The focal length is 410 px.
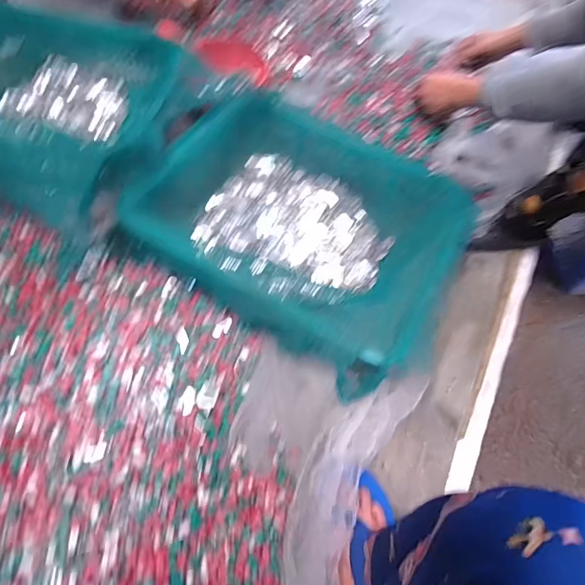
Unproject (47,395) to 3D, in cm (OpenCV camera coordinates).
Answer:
(-32.8, 13.8, 55.3)

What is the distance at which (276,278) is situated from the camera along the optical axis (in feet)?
2.234

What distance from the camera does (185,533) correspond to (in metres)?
0.535

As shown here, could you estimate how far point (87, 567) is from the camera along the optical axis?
0.497 m

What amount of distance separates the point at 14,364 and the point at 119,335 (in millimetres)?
178

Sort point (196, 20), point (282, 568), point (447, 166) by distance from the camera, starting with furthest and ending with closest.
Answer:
point (196, 20), point (447, 166), point (282, 568)

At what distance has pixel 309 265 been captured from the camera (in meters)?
0.700

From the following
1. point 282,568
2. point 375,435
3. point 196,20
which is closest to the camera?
point 282,568

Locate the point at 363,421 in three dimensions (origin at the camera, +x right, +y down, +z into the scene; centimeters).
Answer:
(9.4, 17.0, 54.8)

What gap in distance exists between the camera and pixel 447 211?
652mm

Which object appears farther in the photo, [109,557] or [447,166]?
[447,166]

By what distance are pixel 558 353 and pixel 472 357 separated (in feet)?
1.036

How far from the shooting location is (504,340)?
702mm

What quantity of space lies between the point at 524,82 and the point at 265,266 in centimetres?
49.5

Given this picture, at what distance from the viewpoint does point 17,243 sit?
0.710m

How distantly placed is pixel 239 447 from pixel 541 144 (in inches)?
32.29

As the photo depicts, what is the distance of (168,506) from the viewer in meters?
0.540

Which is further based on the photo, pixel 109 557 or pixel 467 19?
pixel 467 19

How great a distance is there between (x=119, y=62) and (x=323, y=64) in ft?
1.546

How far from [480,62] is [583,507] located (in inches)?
35.30

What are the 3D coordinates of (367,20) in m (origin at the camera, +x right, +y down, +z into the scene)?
(0.203, -0.737, 1.076)

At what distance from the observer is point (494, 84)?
0.654 m

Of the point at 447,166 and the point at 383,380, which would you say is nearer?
the point at 383,380
